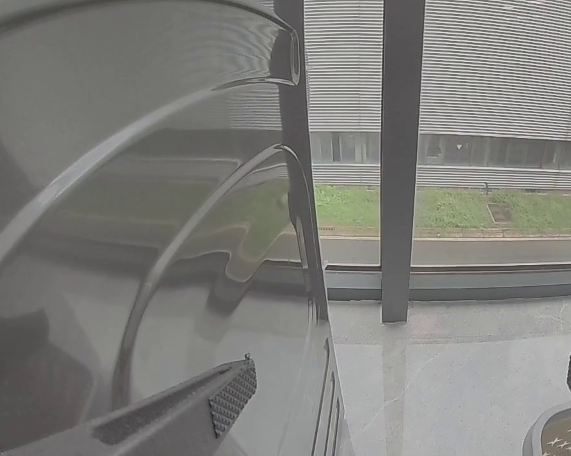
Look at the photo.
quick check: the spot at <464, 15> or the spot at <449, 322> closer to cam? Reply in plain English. Of the spot at <464, 15> and the spot at <449, 322>, nearest the camera position is the spot at <464, 15>.
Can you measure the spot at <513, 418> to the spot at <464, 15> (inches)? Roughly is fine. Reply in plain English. Straight-line distance, the spot at <513, 418> to the spot at <464, 15>: 33 in.
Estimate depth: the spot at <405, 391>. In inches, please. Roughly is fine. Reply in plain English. The z-distance from the camera to the spot at <405, 391> is 25 in.
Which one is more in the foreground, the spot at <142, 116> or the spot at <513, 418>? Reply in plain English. Of the spot at <142, 116> and the spot at <513, 418>, the shallower in depth is the spot at <142, 116>.
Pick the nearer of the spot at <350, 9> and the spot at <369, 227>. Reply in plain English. The nearer to the camera, of the spot at <350, 9> and the spot at <369, 227>, is the spot at <350, 9>.
